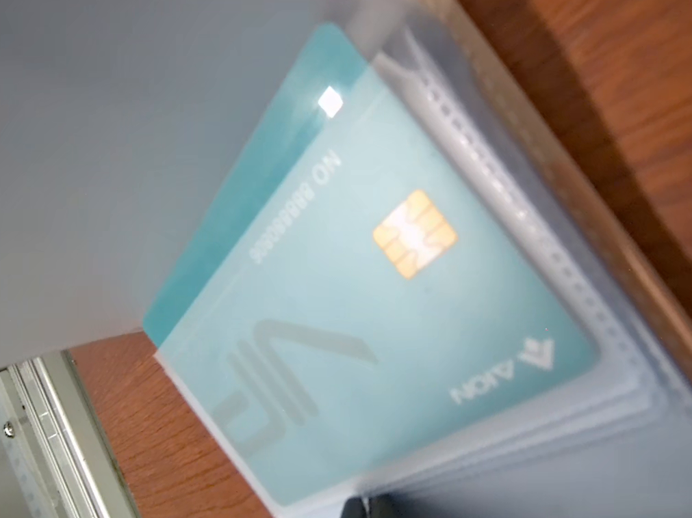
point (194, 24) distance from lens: 5.6 cm.
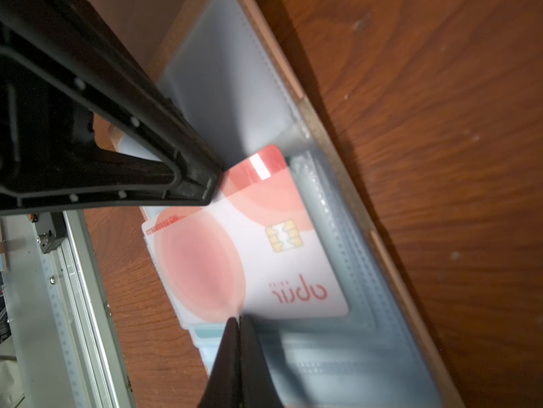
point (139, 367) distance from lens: 16.5 cm.
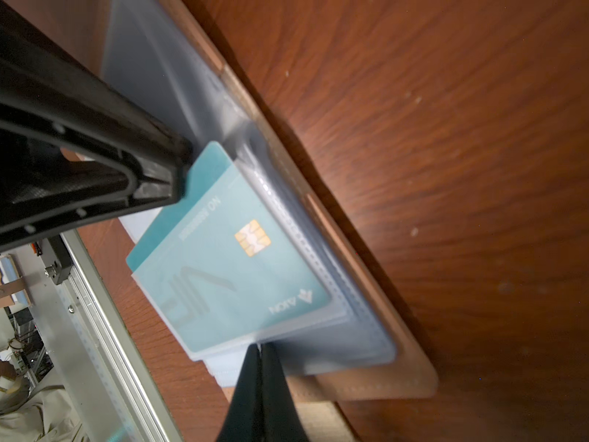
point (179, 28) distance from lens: 7.4 cm.
